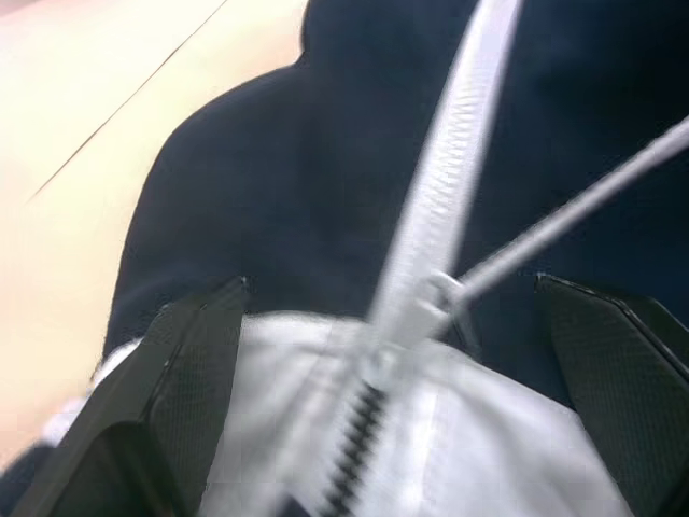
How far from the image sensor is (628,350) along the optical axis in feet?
0.234

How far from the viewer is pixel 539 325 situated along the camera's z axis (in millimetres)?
95

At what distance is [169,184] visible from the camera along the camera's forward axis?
121mm

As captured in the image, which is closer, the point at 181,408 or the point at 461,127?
the point at 181,408

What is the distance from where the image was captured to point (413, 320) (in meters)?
0.093

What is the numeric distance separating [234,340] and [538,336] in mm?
67

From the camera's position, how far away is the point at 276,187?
0.385 feet

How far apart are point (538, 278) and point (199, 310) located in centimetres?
7.2

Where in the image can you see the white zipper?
(443,248)

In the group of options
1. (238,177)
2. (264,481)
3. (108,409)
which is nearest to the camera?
(108,409)

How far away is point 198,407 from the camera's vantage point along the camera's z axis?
0.070 meters

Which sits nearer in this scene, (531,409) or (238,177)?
(531,409)

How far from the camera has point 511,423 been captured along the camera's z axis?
0.284ft

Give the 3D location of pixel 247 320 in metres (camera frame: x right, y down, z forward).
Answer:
(-0.022, 0.014, 0.097)

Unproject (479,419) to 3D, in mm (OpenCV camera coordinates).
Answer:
(28, 33, 88)

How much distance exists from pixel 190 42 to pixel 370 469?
20.0 cm

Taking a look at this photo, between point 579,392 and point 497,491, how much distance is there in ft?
0.084

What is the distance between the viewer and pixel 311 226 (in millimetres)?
111
